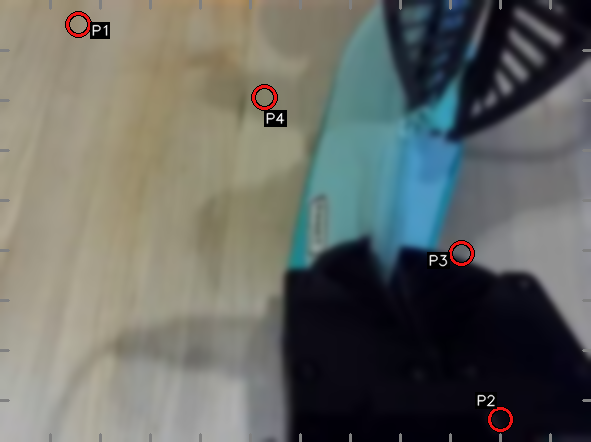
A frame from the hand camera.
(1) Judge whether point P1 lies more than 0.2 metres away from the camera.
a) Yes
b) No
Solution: a)
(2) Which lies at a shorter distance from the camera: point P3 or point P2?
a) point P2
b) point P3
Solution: a)
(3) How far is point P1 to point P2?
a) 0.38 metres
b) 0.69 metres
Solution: a)
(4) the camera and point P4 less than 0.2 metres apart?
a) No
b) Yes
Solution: a)
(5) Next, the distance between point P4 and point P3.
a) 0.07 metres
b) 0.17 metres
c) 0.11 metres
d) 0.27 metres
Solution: b)
